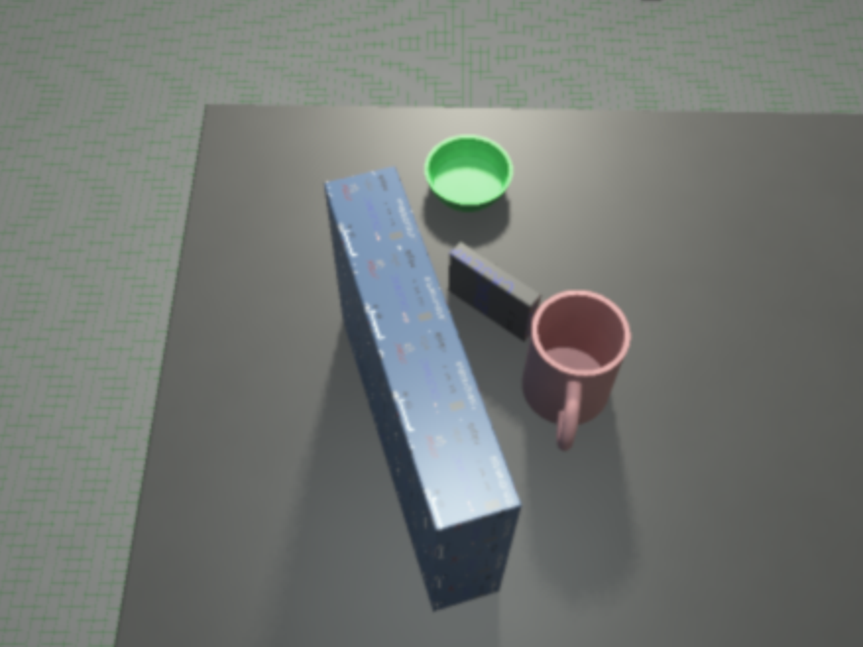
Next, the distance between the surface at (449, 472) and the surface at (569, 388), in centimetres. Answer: 16
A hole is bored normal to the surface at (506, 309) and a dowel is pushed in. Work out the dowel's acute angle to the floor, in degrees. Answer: 0
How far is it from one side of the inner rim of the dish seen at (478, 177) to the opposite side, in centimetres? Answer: 7
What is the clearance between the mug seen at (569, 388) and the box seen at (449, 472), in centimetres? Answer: 6
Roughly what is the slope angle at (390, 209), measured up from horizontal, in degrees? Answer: 0
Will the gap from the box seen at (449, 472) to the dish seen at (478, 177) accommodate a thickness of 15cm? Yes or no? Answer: No.
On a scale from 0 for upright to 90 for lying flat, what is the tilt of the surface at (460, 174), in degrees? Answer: 90
